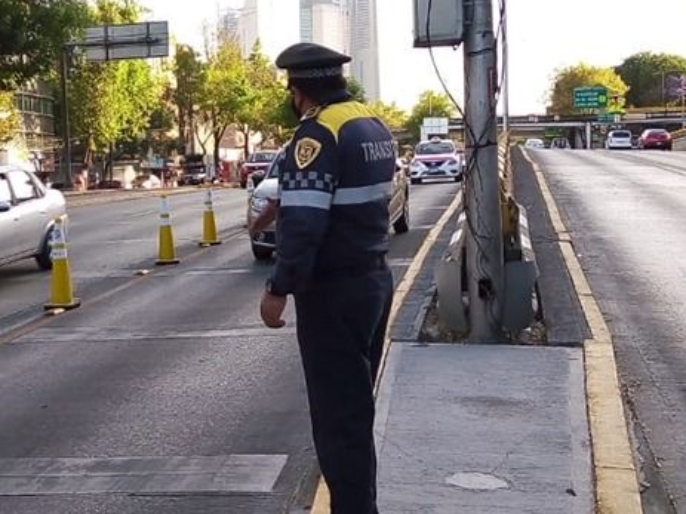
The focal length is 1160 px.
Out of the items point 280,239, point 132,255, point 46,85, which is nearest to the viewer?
point 280,239

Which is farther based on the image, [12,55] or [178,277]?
[12,55]

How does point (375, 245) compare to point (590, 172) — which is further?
point (590, 172)

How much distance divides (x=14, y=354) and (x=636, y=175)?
79.0 ft

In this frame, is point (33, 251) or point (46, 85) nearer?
point (33, 251)

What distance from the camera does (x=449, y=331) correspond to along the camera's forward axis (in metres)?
8.47

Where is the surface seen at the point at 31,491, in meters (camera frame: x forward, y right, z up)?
(5.74, -1.54, -1.16)

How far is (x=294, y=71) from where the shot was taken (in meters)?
4.21

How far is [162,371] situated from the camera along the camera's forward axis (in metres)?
8.53

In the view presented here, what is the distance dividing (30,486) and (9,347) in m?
4.06

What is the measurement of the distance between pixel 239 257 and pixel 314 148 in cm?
1216

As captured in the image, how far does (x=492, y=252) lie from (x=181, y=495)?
3385 millimetres

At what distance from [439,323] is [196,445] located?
2738 mm

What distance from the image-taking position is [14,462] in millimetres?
6231

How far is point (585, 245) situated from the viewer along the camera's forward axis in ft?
52.0

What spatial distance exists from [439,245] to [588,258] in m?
2.40

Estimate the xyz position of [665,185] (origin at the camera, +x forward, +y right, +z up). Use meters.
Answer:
(26.34, 7.21, 1.61)

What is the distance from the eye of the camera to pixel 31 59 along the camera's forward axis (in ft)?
119

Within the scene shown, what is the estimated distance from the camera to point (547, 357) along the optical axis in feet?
25.5

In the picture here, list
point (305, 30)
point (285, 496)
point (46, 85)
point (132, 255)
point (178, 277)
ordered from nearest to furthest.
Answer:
point (285, 496)
point (178, 277)
point (132, 255)
point (305, 30)
point (46, 85)

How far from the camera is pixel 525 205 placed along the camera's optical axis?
2301 cm

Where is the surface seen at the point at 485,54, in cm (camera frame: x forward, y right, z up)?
(813, 99, 143)

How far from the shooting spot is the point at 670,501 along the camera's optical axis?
5527 mm
